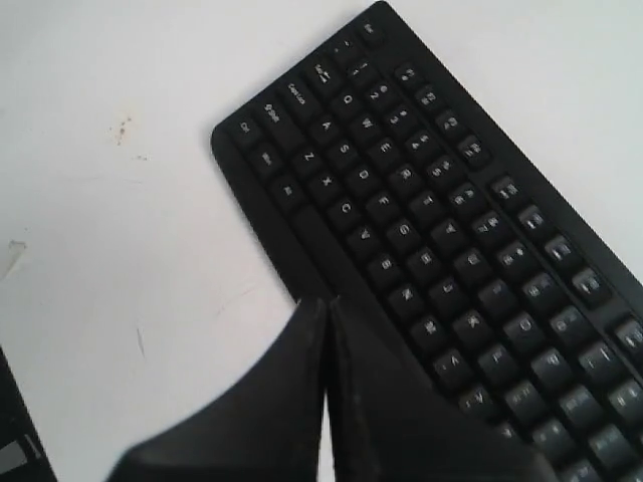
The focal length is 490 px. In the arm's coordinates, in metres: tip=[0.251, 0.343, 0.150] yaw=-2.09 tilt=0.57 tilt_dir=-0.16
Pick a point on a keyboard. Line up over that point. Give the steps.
Keyboard: pixel (385, 196)
Going straight down, the gripper lands at: (376, 334)
Offset right in the picture ≈ 0.004 m
Offset up in the picture ≈ 0.073 m
Picture right, in the arm's axes = (cos(yaw), sin(yaw)) = (cos(-2.09), sin(-2.09)) = (-0.496, -0.868)
Picture up, in the arm's axes = (-sin(yaw), cos(yaw)) = (0.868, -0.496)
Move = offset right · picture right + offset up · picture up = 0.004 · (-0.496, -0.868) + 0.073 · (0.868, -0.496) = (0.061, -0.040) m
New position = tip + move = (0.251, 0.343) + (0.061, -0.040) = (0.312, 0.303) m
Length of the move = √(0.061² + (-0.040)²) = 0.073 m
Lined up before moving (within 0.02 m)? 0.073 ≥ 0.02, so no
